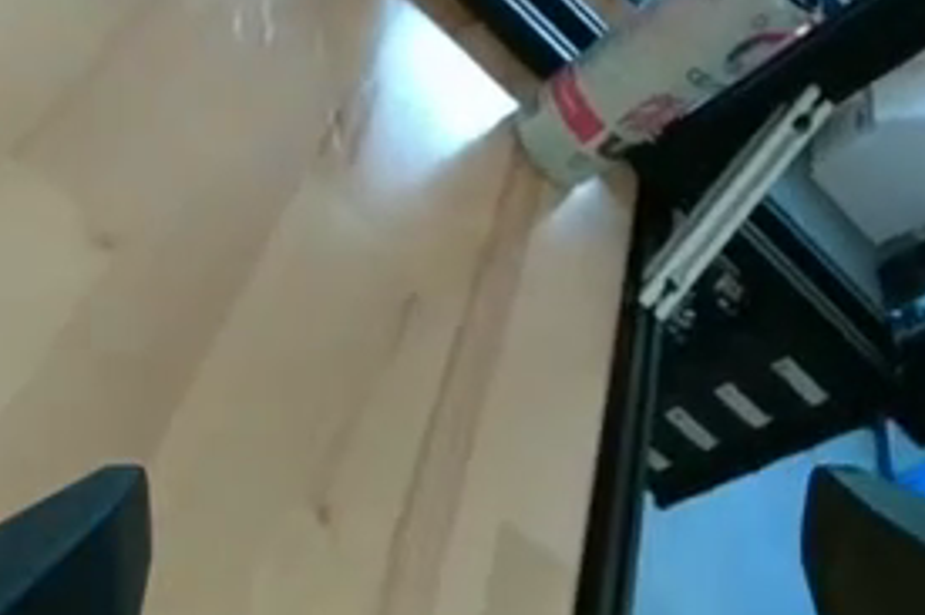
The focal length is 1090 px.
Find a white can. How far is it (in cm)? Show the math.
Pixel: (731, 11)
Edges: (633, 18), (702, 104)
Apparent span = √((702 − 633)² + (104 − 18)²) = 110 px
Actual span ≈ 5.5 cm
Distance = focal length × actual span / apparent span = 1090 × 5.5 / 110 = 54.5 cm
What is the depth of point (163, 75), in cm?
43.5
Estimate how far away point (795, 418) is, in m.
0.74
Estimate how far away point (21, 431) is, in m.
0.33
